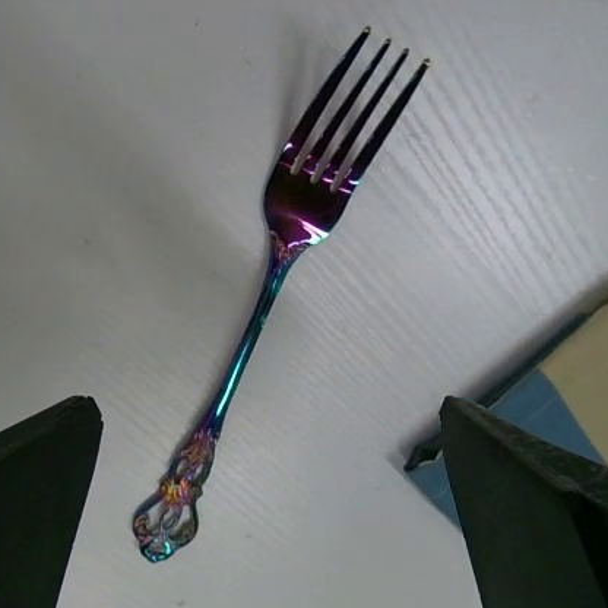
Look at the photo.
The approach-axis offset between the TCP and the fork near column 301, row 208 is 6.7 centimeters.
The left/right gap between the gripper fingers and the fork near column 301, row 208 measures 1.0 centimeters right.
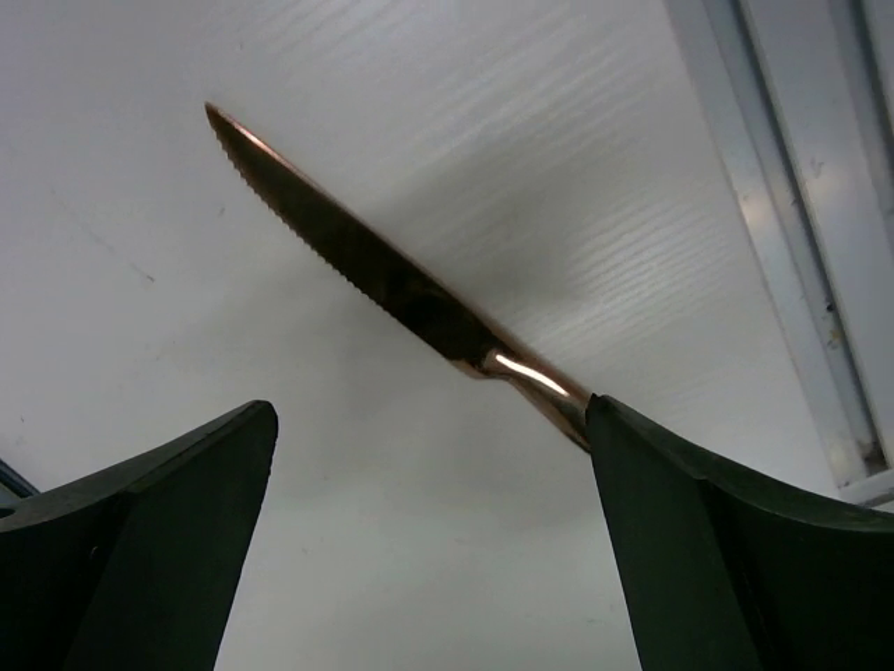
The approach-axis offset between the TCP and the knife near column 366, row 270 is 5.4 centimeters.
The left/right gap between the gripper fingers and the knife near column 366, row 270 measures 2.2 centimeters left.
